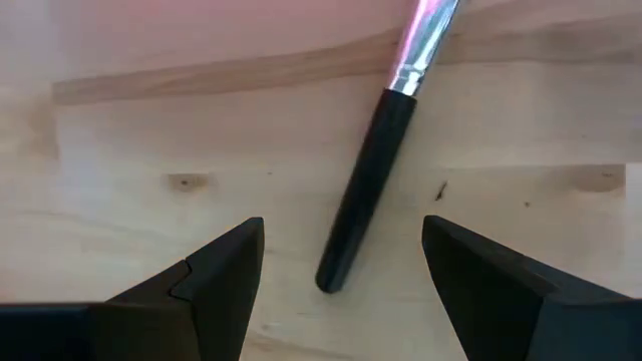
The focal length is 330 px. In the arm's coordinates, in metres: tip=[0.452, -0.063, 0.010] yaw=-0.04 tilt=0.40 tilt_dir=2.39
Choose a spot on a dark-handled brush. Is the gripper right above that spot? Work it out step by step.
Dark-handled brush: at (376, 181)
Going straight down, the gripper lands at: (355, 228)
Offset right in the picture ≈ 0.007 m
Offset up in the picture ≈ 0.017 m
Picture right, in the arm's axes = (cos(yaw), sin(yaw)) = (cos(-0.04), sin(-0.04)) = (0.999, -0.040)
Picture up, in the arm's axes = (-sin(yaw), cos(yaw)) = (0.040, 0.999)
Move = offset right × picture right + offset up × picture up = 0.007 × (0.999, -0.040) + 0.017 × (0.040, 0.999) = (0.008, 0.017) m
Target = tip + move = (0.452, -0.063) + (0.008, 0.017) = (0.460, -0.046) m
Length of the move = √(0.008² + 0.017²) = 0.019 m
Lined up (within 0.02 m)? 0.019 < 0.02, so yes
